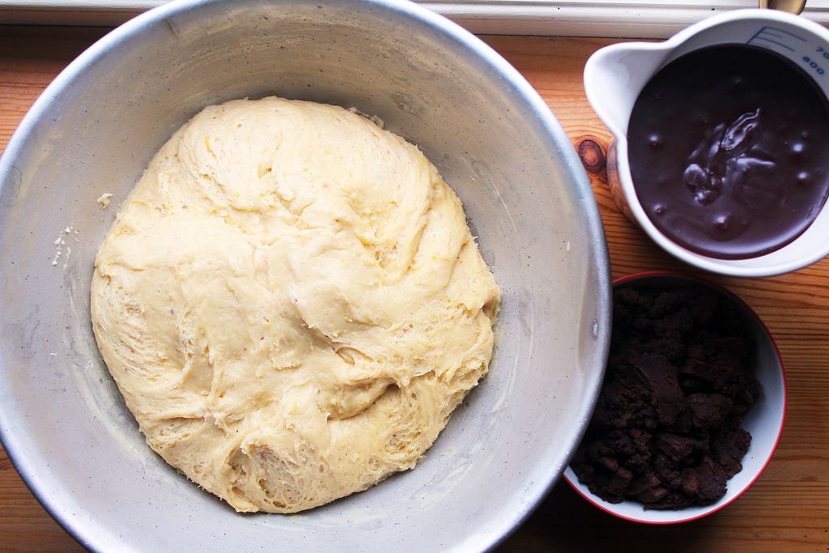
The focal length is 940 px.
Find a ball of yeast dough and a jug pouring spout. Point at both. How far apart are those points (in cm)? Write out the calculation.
Ball of yeast dough: at (290, 303), depth ≈ 49.2 cm
Jug pouring spout: at (620, 79), depth ≈ 45.1 cm
Offset across the image ≈ 19.6 cm
Depth offset = 49.2 - 45.1 = 4.1 cm
Total distance = √(offset across the image² + depth offset²) = √(19.6² + 4.1²) = 20.0 cm
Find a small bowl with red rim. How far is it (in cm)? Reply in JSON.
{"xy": [681, 401], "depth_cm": 51.2}
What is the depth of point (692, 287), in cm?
53.3
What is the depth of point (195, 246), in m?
0.495
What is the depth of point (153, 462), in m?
0.527
